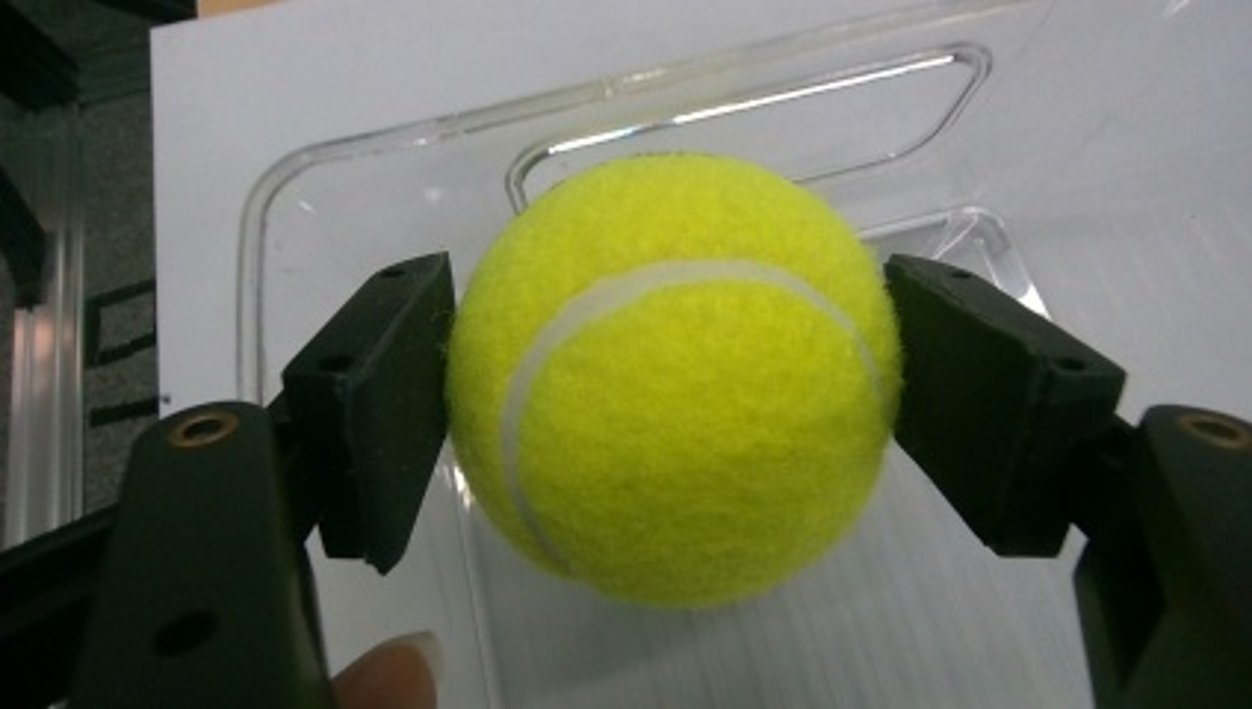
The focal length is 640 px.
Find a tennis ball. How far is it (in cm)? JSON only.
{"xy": [671, 373], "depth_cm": 7.9}
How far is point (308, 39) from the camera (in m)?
0.204
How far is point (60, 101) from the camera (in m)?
1.057
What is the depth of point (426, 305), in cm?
9.7
